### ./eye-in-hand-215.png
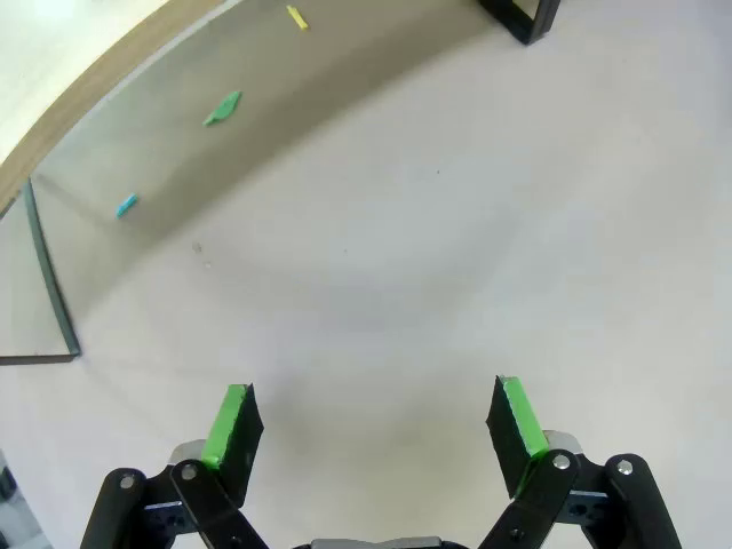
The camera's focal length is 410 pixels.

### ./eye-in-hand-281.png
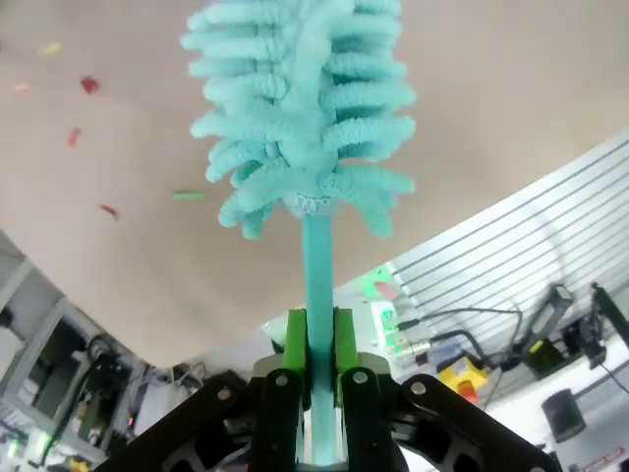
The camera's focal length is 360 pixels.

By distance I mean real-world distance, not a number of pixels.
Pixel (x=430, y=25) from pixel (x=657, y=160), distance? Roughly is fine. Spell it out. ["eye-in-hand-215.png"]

eighteen centimetres

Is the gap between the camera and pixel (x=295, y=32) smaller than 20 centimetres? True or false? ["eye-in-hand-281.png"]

true

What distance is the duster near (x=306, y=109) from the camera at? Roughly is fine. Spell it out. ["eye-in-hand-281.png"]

nine centimetres

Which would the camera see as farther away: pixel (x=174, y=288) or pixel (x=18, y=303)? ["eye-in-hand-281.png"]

pixel (x=18, y=303)

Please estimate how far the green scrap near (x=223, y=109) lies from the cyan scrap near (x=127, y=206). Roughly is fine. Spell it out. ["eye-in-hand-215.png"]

ten centimetres

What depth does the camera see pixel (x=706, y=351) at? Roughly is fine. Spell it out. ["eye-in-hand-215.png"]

twenty-one centimetres

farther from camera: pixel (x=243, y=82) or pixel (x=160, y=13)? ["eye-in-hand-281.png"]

pixel (x=160, y=13)

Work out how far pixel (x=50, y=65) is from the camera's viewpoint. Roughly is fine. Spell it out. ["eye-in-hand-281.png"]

twenty-two centimetres

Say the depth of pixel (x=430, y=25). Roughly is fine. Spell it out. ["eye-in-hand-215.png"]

twenty-five centimetres

